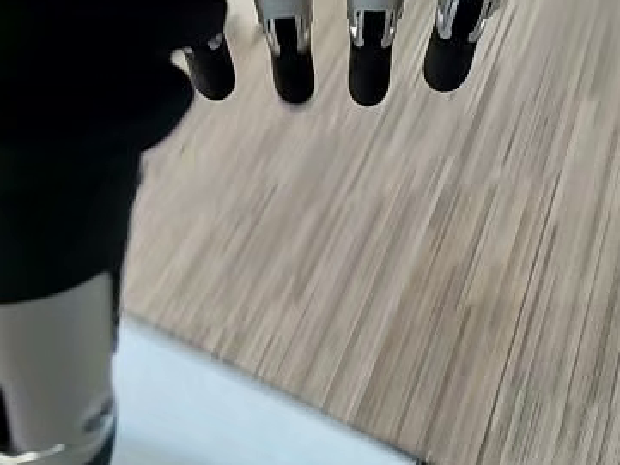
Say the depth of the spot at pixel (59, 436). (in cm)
7.5

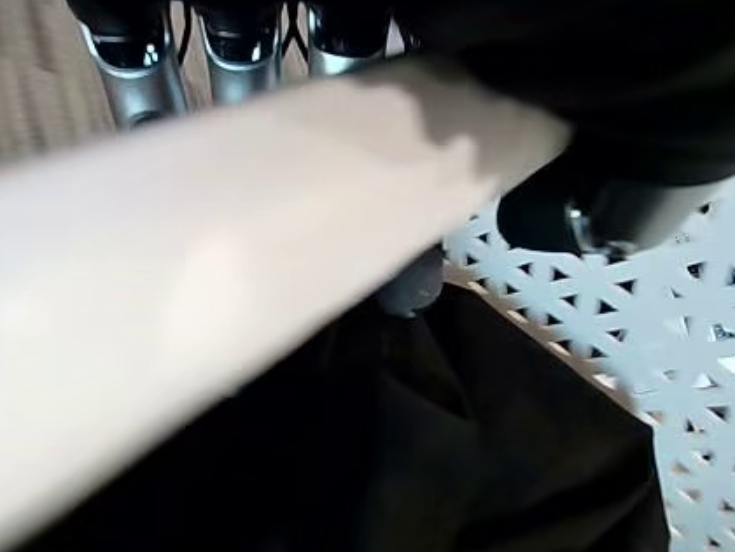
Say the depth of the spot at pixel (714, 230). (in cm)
14.7

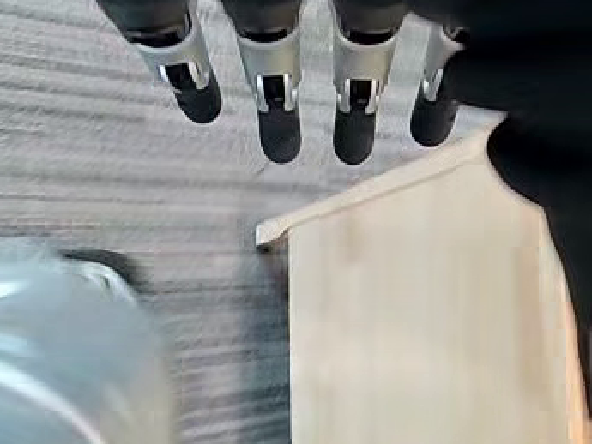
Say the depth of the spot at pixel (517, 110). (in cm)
6.0

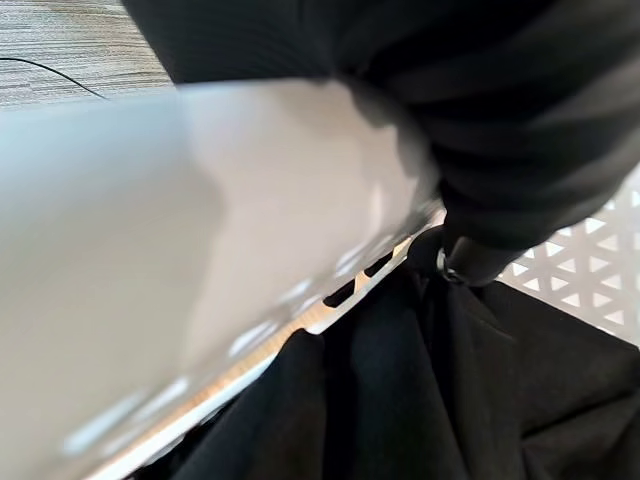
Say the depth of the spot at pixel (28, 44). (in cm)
67.7

